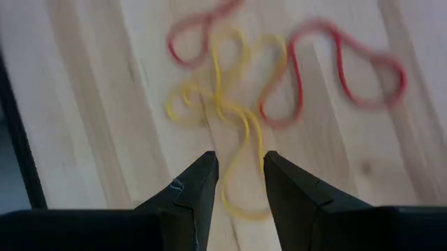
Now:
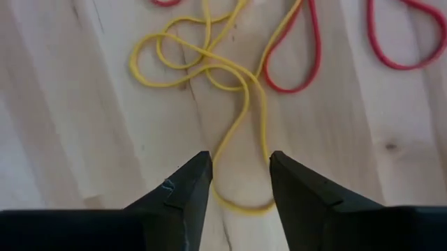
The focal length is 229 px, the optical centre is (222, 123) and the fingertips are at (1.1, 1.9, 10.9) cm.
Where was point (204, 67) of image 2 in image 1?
[217, 107]
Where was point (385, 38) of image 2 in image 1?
[355, 84]
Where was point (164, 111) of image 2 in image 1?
[188, 139]
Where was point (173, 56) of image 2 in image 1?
[194, 100]
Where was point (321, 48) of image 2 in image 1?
[303, 92]
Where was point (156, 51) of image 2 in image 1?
[183, 96]
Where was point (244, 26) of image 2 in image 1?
[246, 78]
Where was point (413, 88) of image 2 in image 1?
[381, 121]
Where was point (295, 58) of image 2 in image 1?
[284, 99]
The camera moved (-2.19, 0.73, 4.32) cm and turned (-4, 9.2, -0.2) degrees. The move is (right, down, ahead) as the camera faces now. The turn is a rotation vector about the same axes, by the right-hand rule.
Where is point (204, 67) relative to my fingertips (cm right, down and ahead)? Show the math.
In image 1: (217, 107)
Lens distortion: small
Without the rotation = (217, 107) rotated by (4, -9.2, 0.2) degrees = (180, 90)
Parallax in x = 180 − 204 = -24 px
Pixels from centre = 180 − 222 = -42 px
Depth = (focal length × move right − pixels from centre × move ahead) / parallax = (229 × (-2.19) − (-42) × 4.32) / (-24) = (-501.51 − (-181.44)) / (-24) = -320.07 / (-24) = 13.3 cm
Right of the camera = (x − centre x) × depth / focal length = (204 − 222) × 13.3 / 229 = -1.0 cm
Down from the camera = (y − centre y) × depth / focal length = (67 − 123) × 13.3 / 229 = -3.3 cm
Offset = (right, down, depth) − fingertips = (-1.0, -3.3, 13.3) − (1.1, 1.9, 10.9) = (-2.1, -5.2, 2.4) cm
Would the fingertips close on that exact spot? no
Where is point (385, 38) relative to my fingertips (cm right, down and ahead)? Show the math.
In image 1: (355, 84)
Lens distortion: small
Without the rotation = (355, 84) rotated by (4, -9.2, 0.2) degrees = (311, 71)
Parallax in x = 311 − 385 = -74 px
Pixels from centre = 311 − 222 = 89 px
Depth = (focal length × move right − pixels from centre × move ahead) / parallax = (229 × (-2.19) − 89 × 4.32) / (-74) = (-501.51 − 384.48) / (-74) = -885.99 / (-74) = 12.0 cm
Right of the camera ≈ 8.7 cm
Down from the camera ≈ -4.5 cm
Offset = (right, down, depth) − fingertips = (8.7, -4.5, 12.0) − (1.1, 1.9, 10.9) = (7.6, -6.4, 1.1) cm
Would the fingertips close on that exact spot? no
